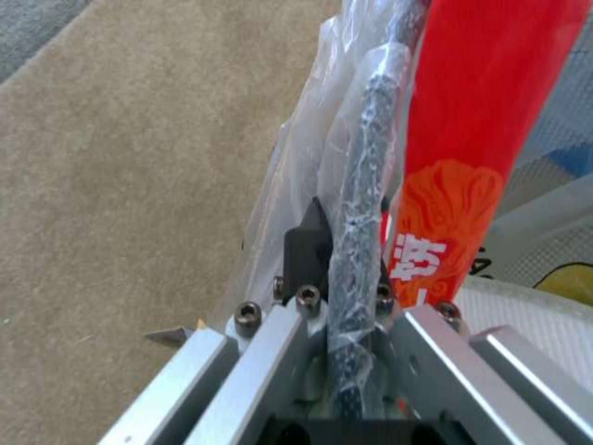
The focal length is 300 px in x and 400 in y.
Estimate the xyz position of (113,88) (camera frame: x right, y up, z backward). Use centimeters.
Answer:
(-28.2, 15.8, -46.2)

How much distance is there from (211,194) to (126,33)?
0.869ft

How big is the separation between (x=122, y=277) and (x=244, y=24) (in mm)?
430

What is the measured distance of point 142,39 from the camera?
51.0 cm

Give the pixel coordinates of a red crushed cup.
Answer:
(470, 155)

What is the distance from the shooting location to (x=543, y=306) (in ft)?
0.627

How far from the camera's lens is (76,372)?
13.28 inches

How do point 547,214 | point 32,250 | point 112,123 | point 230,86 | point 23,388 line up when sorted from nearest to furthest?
point 547,214
point 23,388
point 32,250
point 112,123
point 230,86

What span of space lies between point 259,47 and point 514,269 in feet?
1.730

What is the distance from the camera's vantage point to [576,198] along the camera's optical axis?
190 millimetres

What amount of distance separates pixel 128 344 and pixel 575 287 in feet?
1.410

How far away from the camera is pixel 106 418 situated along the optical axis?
334mm

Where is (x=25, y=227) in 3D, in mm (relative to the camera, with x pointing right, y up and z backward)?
(-331, -2, -363)

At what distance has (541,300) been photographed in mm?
195

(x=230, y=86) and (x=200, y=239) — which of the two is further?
(x=230, y=86)

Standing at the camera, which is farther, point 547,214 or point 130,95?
point 130,95

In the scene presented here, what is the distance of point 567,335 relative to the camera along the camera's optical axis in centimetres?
17.6

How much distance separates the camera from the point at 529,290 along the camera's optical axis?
0.205 m
